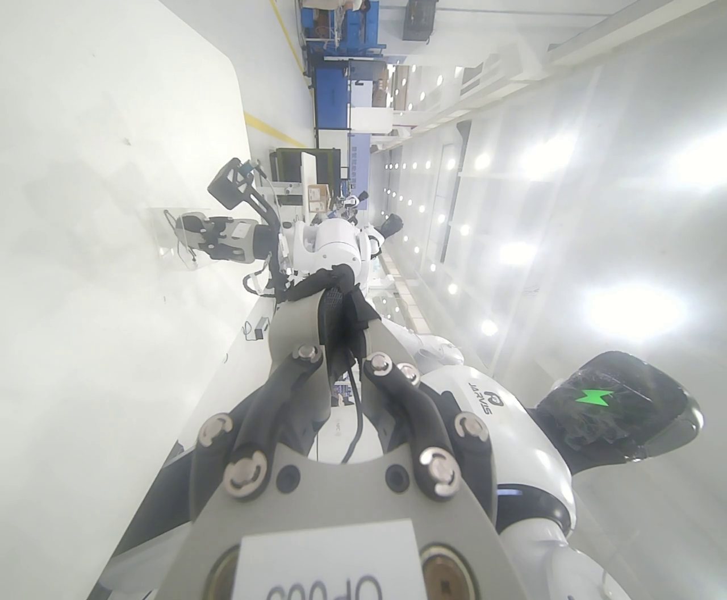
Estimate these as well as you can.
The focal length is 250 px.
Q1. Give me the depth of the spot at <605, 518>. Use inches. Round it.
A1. 127

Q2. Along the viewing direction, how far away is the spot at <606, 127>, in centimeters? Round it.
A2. 387

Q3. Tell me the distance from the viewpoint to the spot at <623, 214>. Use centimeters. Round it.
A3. 366

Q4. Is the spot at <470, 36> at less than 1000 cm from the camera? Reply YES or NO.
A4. YES

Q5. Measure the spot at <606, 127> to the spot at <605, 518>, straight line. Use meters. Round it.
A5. 5.49

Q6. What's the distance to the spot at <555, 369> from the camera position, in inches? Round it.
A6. 170

